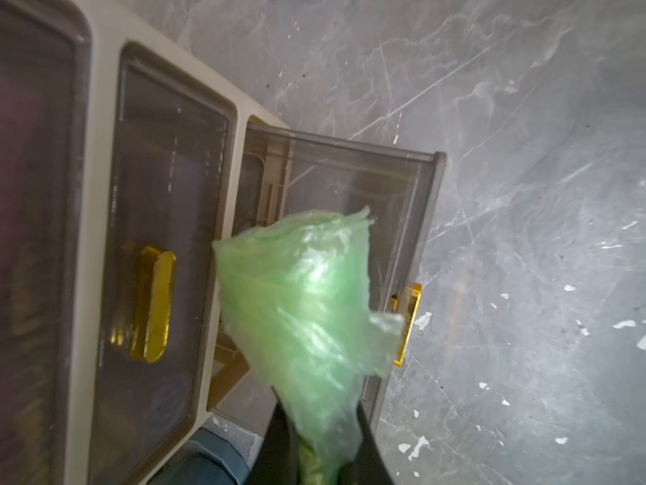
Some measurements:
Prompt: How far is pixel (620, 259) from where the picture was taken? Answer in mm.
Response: approx. 178 millimetres

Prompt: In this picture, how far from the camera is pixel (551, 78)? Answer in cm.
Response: approx. 17.8 centimetres

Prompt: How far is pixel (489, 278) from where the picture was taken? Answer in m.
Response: approx. 0.200 metres

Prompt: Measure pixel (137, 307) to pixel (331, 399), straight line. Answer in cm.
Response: approx. 9.5 centimetres

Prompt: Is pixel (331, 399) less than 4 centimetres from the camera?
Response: no

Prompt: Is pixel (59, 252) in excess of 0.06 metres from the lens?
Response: yes

